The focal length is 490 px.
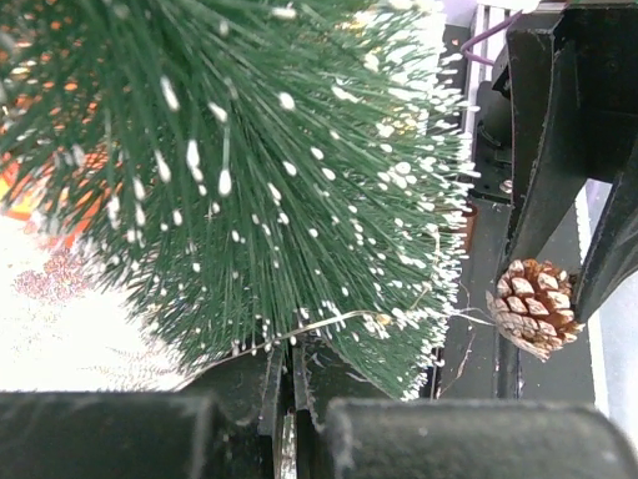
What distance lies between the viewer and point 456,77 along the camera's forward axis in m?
0.661

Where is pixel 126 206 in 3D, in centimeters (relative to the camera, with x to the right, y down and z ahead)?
(-3.8, -0.7, 9.5)

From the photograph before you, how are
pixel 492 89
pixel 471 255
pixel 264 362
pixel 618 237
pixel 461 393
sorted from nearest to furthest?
1. pixel 264 362
2. pixel 618 237
3. pixel 461 393
4. pixel 471 255
5. pixel 492 89

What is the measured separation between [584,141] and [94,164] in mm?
220

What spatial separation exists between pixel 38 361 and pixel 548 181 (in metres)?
0.376

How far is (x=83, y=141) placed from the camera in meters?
0.085

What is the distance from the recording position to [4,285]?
40.7 cm

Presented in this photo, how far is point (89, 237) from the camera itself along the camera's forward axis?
0.319 ft

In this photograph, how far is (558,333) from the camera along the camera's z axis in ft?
0.705

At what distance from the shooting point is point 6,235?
0.440 metres

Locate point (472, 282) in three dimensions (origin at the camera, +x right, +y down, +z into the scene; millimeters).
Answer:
(138, 39, 445)

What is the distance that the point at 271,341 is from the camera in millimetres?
107

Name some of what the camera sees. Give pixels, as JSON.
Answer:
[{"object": "tree", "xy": [269, 161]}]

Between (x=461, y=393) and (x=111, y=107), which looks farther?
(x=461, y=393)

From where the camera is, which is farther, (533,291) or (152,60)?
(533,291)

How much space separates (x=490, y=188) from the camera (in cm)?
51.3

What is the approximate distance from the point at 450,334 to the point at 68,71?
380 mm

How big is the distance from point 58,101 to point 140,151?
16 millimetres
